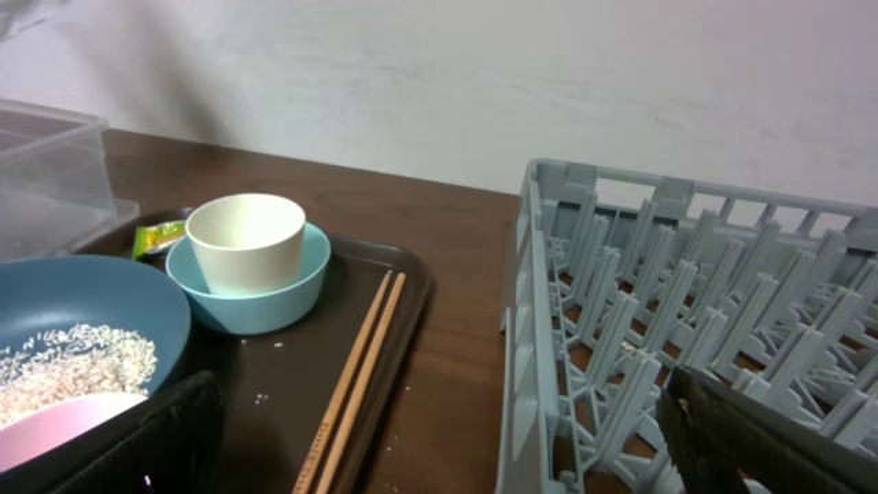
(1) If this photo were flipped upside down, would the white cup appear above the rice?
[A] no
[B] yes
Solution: [A]
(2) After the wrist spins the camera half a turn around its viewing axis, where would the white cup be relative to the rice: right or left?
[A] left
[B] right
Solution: [A]
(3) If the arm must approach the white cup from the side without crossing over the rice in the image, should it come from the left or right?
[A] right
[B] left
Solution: [A]
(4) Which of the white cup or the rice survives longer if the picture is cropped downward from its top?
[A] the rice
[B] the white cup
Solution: [A]
